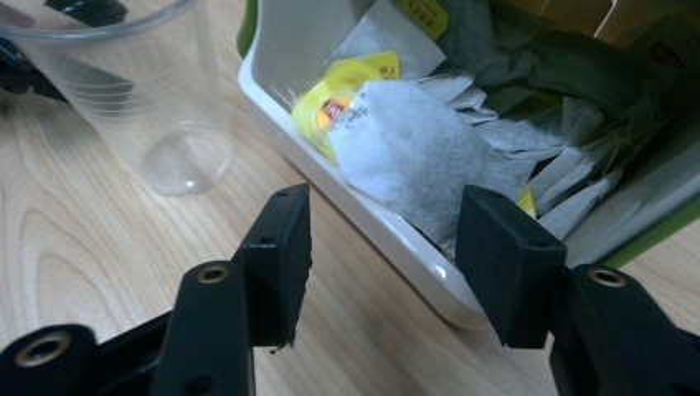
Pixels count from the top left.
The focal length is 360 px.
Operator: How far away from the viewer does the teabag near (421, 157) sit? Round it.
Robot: 0.13 metres.
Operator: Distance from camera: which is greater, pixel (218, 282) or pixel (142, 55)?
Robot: Pixel (142, 55).
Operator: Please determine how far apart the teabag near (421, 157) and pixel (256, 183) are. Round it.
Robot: 0.10 metres.
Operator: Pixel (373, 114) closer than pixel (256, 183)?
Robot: Yes.
